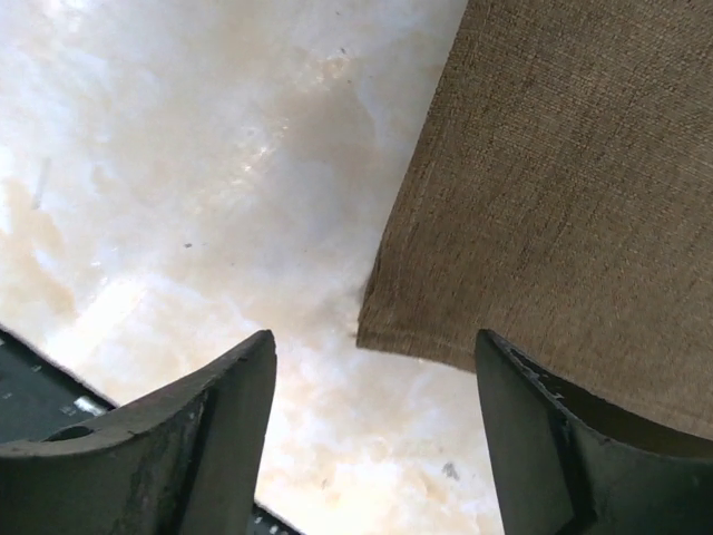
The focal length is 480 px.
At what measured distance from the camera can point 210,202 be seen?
0.533 ft

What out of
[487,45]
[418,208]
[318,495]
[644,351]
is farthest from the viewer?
[318,495]

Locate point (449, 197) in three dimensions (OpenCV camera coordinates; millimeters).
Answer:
(31, -23, 156)

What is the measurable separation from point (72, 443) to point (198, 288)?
0.114m

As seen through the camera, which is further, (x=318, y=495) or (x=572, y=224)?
(x=318, y=495)

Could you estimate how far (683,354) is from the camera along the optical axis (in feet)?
0.588

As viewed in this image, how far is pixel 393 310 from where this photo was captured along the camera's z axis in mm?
176

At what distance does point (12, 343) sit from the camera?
0.624 feet

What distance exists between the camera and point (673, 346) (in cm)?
17.8

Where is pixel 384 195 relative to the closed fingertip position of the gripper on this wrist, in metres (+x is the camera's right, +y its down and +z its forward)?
(0.004, -0.045, 0.010)

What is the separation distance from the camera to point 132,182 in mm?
161

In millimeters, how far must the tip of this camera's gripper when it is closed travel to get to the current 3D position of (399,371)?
46

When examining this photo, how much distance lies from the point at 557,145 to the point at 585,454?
0.109 meters

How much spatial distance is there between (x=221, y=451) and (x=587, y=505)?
0.067 metres

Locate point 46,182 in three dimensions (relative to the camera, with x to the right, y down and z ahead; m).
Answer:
(-0.101, -0.028, 0.162)

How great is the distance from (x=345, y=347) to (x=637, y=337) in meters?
0.112

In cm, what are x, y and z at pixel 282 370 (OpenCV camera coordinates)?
(-2.9, 4.0, 19.1)

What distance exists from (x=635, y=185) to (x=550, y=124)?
37mm

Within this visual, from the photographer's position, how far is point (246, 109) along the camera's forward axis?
149 millimetres

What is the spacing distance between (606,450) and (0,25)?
18.2 centimetres

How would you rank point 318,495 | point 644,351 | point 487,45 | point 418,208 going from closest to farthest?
point 487,45, point 418,208, point 644,351, point 318,495

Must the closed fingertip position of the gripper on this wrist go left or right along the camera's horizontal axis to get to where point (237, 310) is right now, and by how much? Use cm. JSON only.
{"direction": "left", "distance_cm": 4.9}

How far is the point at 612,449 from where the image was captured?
0.059 metres

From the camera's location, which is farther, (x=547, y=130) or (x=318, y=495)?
(x=318, y=495)

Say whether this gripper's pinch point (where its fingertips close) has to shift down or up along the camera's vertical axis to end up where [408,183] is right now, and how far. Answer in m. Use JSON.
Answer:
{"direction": "up", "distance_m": 0.048}

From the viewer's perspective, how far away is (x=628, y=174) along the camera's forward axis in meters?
0.150

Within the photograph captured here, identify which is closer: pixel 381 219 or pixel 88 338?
pixel 381 219
